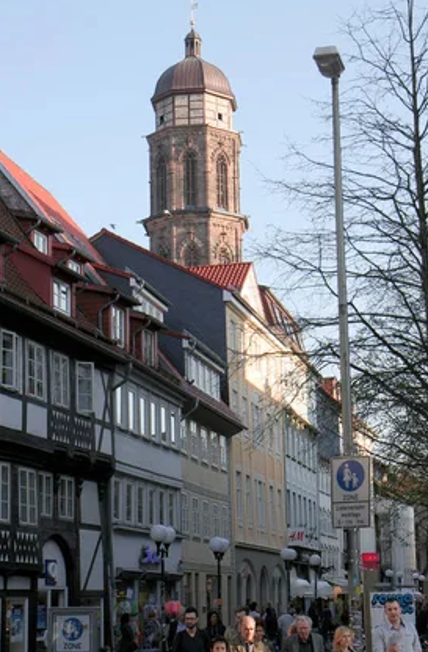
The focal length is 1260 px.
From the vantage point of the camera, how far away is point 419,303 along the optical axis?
21380 millimetres

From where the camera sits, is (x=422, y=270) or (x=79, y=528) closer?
(x=422, y=270)

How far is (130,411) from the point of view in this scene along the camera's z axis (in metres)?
37.4

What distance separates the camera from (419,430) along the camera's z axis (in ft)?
76.7

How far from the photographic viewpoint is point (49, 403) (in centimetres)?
3072

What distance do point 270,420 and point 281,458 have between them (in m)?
42.3

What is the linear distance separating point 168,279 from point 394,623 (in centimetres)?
3967

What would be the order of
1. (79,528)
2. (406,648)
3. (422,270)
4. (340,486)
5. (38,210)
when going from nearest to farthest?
(406,648), (340,486), (422,270), (79,528), (38,210)

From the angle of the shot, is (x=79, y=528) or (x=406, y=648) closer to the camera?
(x=406, y=648)

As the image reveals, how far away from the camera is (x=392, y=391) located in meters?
21.2

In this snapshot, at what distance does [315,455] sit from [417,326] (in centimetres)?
5291

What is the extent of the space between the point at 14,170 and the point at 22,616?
59.2 feet

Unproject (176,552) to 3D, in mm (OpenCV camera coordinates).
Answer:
(-1252, 7539, 41773)

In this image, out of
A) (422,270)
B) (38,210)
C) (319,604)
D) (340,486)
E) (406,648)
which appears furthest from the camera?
(319,604)

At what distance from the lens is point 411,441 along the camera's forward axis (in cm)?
2410

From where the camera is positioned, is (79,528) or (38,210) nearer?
(79,528)

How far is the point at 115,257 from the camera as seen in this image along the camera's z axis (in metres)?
50.8

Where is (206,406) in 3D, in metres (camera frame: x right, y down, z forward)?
(-0.28, 2.87, 44.64)

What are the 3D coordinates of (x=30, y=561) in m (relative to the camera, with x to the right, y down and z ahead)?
(-4.21, 5.42, 28.77)

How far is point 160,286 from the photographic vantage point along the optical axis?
5223 cm

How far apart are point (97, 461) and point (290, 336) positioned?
1236 centimetres

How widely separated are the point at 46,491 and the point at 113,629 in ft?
19.4

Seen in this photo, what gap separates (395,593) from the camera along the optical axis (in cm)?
1596
